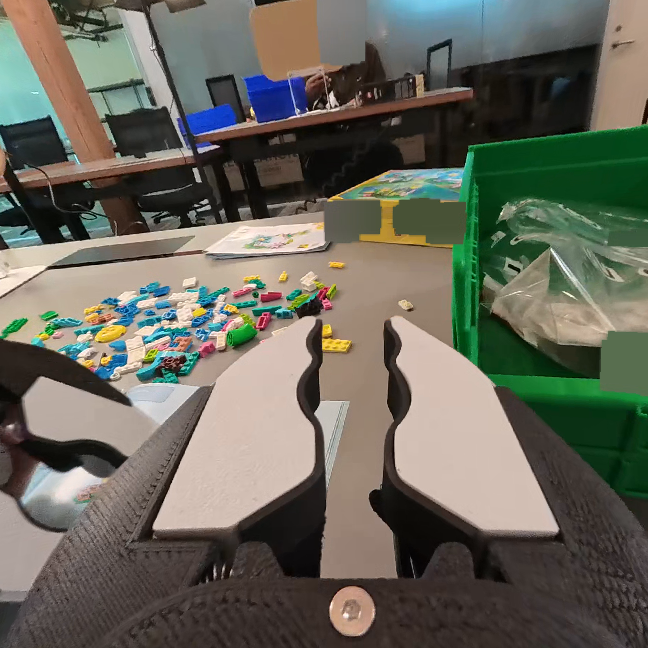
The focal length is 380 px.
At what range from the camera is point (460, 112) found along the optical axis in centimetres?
340.6

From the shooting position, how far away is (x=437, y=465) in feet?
0.230

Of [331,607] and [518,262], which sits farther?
[518,262]

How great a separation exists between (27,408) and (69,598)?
0.502 ft

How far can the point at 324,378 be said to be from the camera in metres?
0.308

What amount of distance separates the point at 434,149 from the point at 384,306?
5.651 ft

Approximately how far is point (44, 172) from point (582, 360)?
2.771 meters

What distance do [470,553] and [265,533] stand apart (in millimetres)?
35

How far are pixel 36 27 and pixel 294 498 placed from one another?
3453 millimetres

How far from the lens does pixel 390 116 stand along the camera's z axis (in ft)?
5.462

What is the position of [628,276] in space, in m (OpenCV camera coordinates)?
(0.194, -0.030, 0.228)

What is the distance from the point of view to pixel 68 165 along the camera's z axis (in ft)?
8.471

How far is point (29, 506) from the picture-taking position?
0.829 ft

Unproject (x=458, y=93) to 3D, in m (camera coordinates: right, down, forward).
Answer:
(0.543, -0.899, 1.515)

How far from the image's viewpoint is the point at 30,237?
3882mm

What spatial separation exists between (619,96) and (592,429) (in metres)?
4.380

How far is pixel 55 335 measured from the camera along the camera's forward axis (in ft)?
1.553

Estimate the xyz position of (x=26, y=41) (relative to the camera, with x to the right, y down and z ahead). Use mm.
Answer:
(-1746, -1680, 2574)

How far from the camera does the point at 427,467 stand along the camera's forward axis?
0.070 metres
